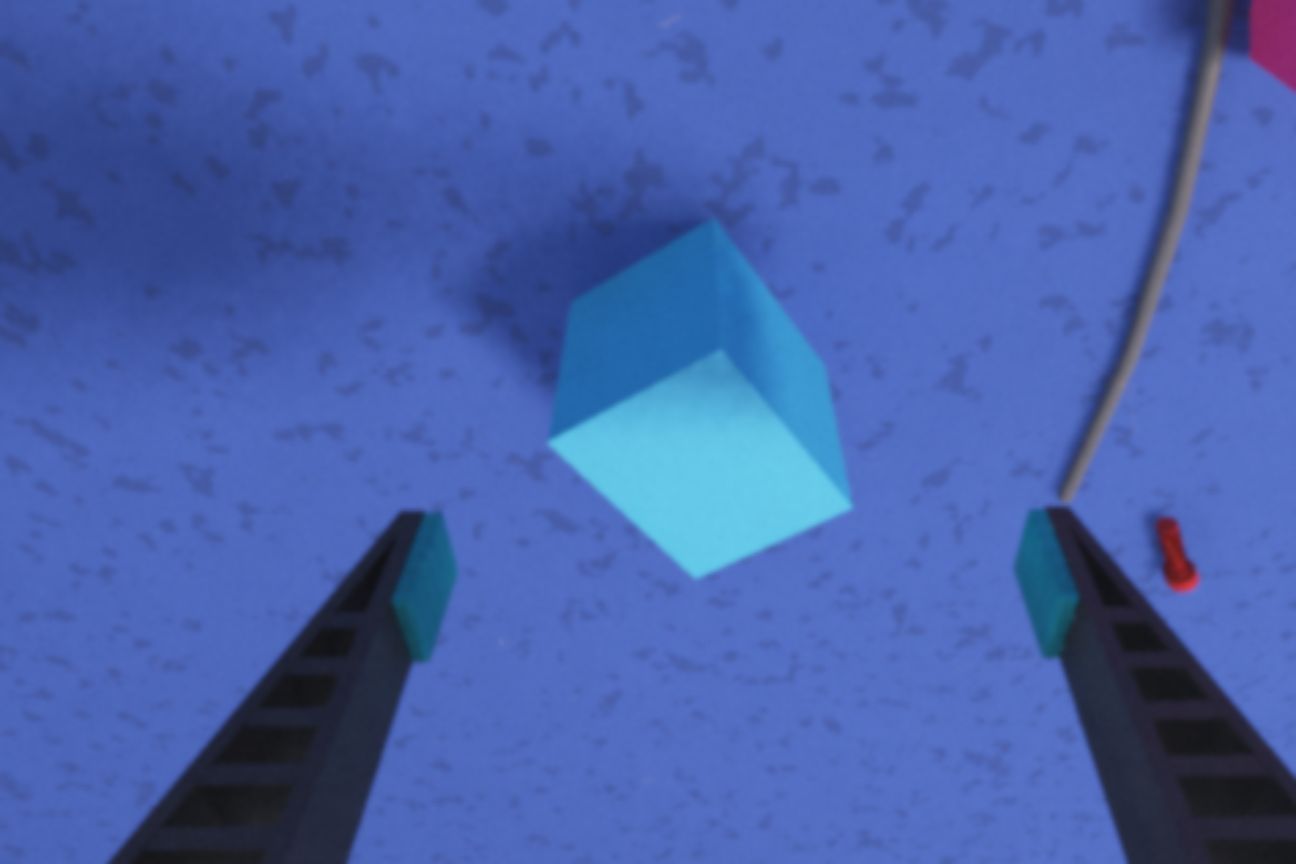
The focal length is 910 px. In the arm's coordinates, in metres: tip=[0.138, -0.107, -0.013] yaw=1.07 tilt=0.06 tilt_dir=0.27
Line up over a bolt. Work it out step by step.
Bolt: pixel (1174, 556)
Spot straight below the gripper: (728, 400)
Error right in the image ~ 0.105 m
Error up in the image ~ -0.079 m
Image right, in the arm's axes = (cos(yaw), sin(yaw)) = (cos(1.07), sin(1.07)) = (0.480, 0.877)
Image up, in the arm's axes = (-sin(yaw), cos(yaw)) = (-0.877, 0.480)
Move = error right * image right + error up * image up = 0.105 * (0.480, 0.877) + (-0.079) * (-0.877, 0.480) = (0.120, 0.054) m
Goal = tip + move = (0.138, -0.107) + (0.120, 0.054) = (0.258, -0.053) m
Length of the move = sqrt(0.120**2 + 0.054**2) = 0.132 m
Lined up already (within 0.02 m)? 0.132 >= 0.02, so no
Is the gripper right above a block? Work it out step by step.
Block: pixel (698, 406)
Spot straight below the gripper: (728, 400)
Error right in the image ~ -0.004 m
Error up in the image ~ 0.000 m
Image right, in the arm's axes = (cos(yaw), sin(yaw)) = (cos(1.07), sin(1.07)) = (0.480, 0.877)
Image up, in the arm's axes = (-sin(yaw), cos(yaw)) = (-0.877, 0.480)
Move = error right * image right + error up * image up = -0.004 * (0.480, 0.877) + 0.000 * (-0.877, 0.480) = (-0.002, -0.004) m
Goal = tip + move = (0.138, -0.107) + (-0.002, -0.004) = (0.136, -0.111) m
Length of the move = sqrt((-0.002)**2 + (-0.004)**2) = 0.004 m
Lined up (within 0.02 m)? 0.004 < 0.02, so yes
